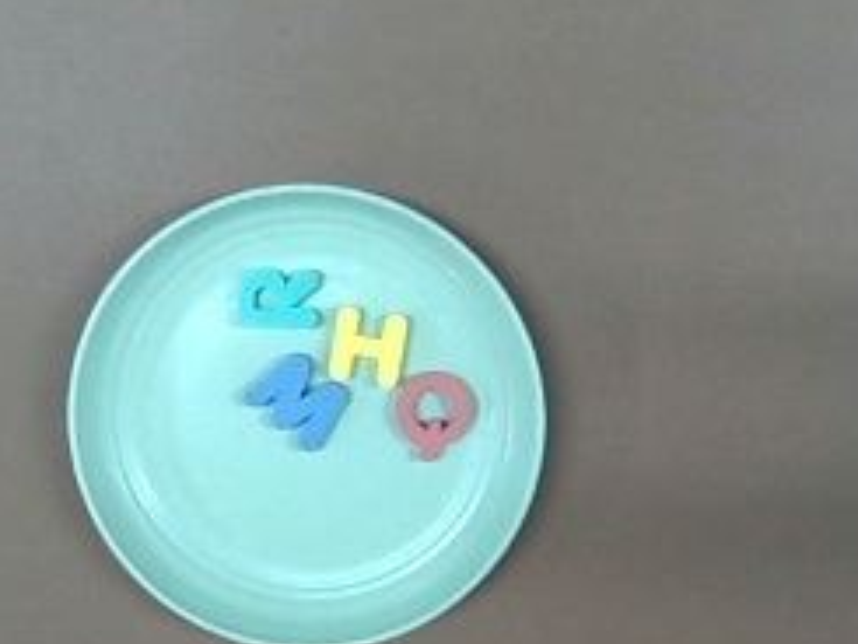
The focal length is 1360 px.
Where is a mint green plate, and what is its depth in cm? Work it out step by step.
Position in the image: (281, 544)
Edges: (68, 418), (544, 418)
Span in pixels = 544 − 68 = 476 px
Physical span ≈ 20.0 cm
Distance = focal length × physical span ÷ span in pixels = 1360 × 20.0 ÷ 476 = 57.1 cm
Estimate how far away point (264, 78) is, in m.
0.568
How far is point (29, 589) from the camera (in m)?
0.606
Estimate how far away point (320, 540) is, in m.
0.597
